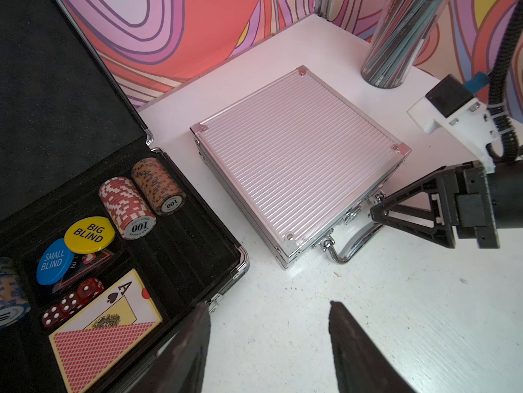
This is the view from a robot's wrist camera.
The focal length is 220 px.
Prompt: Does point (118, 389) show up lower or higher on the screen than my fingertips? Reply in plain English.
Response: Point (118, 389) is lower in the image.

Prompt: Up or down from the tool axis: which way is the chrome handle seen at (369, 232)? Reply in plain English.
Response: In the end effector's frame, the vertical direction toward the chrome handle seen at (369, 232) is down.

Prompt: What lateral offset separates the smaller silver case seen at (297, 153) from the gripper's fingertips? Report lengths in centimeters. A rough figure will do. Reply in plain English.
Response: The side offset from the fingertips to the smaller silver case seen at (297, 153) works out to 4 centimeters right.

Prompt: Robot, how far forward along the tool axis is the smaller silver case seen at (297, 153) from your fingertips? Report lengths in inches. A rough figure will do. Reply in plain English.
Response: In the pointing direction, the distance still to close between the jaws and the smaller silver case seen at (297, 153) is 8 inches.

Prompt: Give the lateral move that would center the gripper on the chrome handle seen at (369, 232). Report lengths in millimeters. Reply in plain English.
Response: Seen from the wrist camera, the chrome handle seen at (369, 232) is offset from the fingertips by 135 millimeters right.

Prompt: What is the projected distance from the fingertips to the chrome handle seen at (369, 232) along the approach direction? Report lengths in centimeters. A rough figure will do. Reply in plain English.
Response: The approach-axis offset between the TCP and the chrome handle seen at (369, 232) is 17 centimeters.

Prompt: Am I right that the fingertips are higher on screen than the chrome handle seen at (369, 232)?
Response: No.

